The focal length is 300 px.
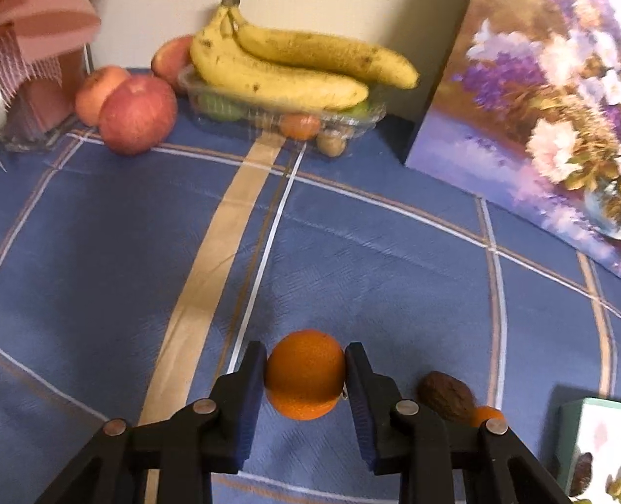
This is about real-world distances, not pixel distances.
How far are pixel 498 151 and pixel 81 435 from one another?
41.8cm

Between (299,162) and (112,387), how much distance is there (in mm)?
231

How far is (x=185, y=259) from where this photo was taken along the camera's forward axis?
195 mm

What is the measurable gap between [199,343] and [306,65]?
0.25 m

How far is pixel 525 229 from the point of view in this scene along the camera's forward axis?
28.9 cm

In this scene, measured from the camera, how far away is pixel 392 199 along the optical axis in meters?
0.26

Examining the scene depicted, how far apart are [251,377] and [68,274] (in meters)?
0.18

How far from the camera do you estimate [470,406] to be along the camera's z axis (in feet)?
0.51

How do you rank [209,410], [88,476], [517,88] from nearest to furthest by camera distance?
1. [88,476]
2. [209,410]
3. [517,88]

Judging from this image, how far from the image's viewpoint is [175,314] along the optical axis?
0.572 feet

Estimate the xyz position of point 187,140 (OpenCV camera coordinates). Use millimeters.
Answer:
(-116, -108, 258)

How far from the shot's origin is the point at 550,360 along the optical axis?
20.6cm

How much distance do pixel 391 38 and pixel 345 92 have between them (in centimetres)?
11.9

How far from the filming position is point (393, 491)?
5.58 inches

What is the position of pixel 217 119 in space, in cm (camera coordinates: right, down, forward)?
(-9.0, -13.2, 26.8)

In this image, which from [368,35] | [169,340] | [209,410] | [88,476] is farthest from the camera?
[368,35]

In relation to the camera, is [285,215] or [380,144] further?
[380,144]

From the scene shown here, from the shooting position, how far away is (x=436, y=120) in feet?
0.82

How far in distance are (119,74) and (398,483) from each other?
417 mm

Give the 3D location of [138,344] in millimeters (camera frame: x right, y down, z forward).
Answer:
(-107, 56, 160)

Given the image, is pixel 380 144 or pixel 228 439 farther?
pixel 380 144

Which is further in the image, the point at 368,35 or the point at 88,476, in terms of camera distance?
the point at 368,35

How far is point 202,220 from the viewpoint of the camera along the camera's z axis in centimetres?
21.3
